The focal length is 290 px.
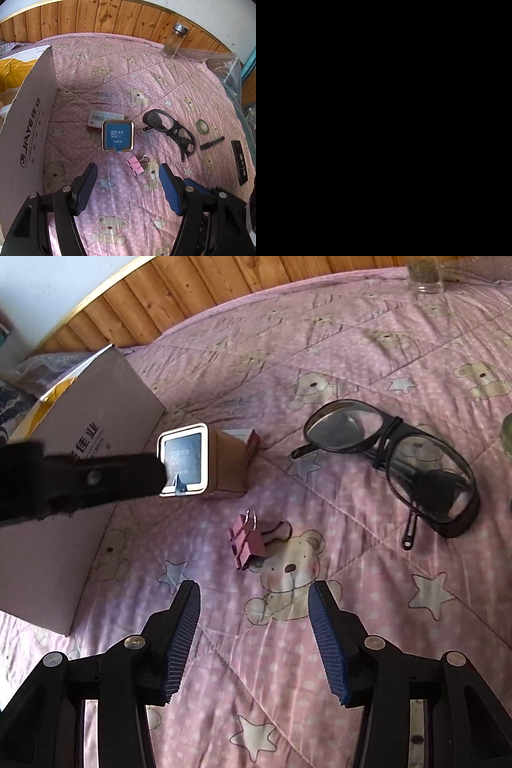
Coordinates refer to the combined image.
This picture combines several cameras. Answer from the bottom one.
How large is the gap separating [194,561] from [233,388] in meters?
0.22

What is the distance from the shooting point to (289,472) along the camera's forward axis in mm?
215

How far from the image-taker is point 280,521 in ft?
0.64

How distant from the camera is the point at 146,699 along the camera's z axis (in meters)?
0.06

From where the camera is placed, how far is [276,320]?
15.65 inches

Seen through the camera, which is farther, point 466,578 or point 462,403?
point 462,403

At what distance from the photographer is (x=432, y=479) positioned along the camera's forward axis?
16.1 centimetres

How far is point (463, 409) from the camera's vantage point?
0.18 metres

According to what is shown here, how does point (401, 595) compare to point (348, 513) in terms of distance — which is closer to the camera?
point (401, 595)

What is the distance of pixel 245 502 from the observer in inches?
8.52

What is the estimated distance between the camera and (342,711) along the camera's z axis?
11.7 centimetres

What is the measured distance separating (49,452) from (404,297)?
1.717 feet

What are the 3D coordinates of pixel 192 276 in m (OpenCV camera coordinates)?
(-0.142, -0.534, 0.474)

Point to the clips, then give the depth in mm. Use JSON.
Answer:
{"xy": [249, 540], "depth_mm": 183}

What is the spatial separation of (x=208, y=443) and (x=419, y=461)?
5.66 inches

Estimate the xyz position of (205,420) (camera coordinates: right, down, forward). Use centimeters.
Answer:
(-5.6, -10.1, 30.1)

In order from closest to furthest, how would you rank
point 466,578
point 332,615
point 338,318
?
point 332,615
point 466,578
point 338,318

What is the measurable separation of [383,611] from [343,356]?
26.2 centimetres
